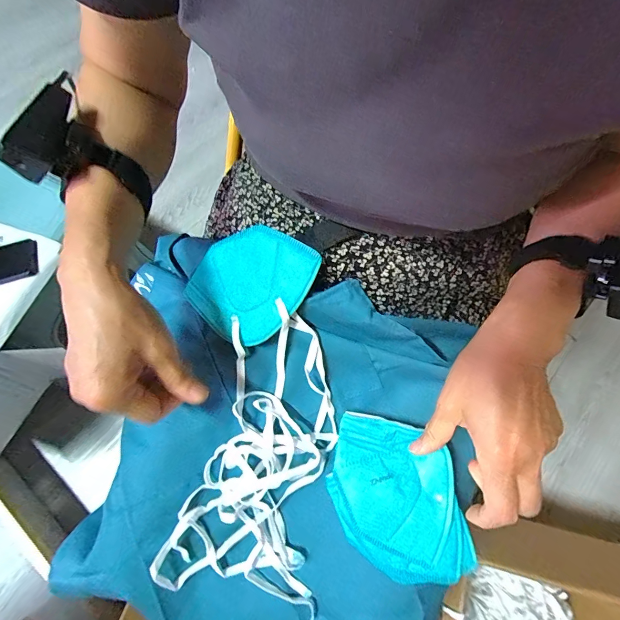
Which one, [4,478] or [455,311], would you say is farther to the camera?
[4,478]

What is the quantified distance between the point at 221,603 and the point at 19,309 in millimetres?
532

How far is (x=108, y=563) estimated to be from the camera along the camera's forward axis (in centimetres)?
33.9

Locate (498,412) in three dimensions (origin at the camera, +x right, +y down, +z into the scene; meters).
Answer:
(0.135, 0.074, 0.260)

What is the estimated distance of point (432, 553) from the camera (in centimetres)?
32.0

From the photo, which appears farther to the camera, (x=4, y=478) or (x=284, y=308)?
(x=4, y=478)

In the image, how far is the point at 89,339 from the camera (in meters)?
0.251

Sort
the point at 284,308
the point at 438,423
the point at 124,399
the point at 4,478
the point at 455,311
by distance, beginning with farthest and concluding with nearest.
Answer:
1. the point at 4,478
2. the point at 455,311
3. the point at 284,308
4. the point at 438,423
5. the point at 124,399

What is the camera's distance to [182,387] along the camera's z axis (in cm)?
29.2

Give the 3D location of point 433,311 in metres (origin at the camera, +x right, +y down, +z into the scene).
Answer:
(0.128, 0.001, 0.376)

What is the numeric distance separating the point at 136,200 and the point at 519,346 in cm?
32.5

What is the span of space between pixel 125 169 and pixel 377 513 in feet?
1.201

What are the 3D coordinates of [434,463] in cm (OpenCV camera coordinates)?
(11.5, 14.2, 33.6)

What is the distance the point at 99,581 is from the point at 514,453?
15.11 inches

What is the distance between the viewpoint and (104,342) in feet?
0.820

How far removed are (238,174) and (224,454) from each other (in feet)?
0.985

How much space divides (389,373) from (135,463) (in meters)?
0.266

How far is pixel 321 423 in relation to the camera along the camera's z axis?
1.214ft

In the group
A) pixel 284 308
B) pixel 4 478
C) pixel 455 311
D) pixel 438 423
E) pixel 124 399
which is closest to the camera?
pixel 124 399

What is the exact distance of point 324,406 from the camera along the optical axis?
37.0cm

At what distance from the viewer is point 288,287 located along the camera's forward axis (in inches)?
13.15

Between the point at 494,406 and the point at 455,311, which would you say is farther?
the point at 455,311

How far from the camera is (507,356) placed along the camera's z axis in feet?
0.877
